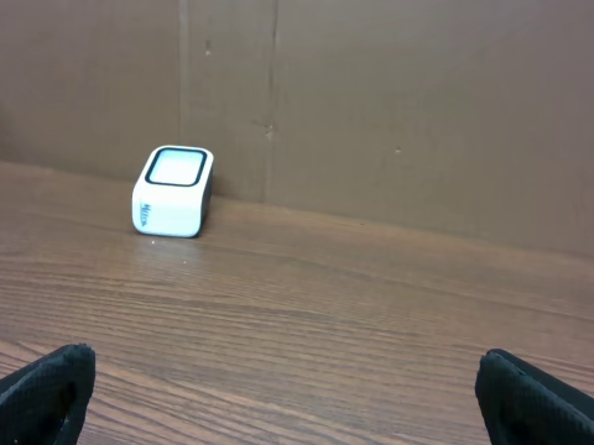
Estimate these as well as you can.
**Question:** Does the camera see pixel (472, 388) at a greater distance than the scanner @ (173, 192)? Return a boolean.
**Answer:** false

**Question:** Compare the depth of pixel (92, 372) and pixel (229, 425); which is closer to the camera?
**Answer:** pixel (92, 372)

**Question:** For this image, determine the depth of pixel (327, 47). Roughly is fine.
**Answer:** 0.54 m

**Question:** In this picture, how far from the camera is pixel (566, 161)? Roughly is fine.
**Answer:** 0.53 m

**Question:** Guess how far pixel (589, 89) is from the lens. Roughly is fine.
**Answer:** 0.50 m

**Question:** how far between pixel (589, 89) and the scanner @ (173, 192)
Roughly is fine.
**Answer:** 0.53 m

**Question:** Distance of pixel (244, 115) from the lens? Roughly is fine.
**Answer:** 0.60 m

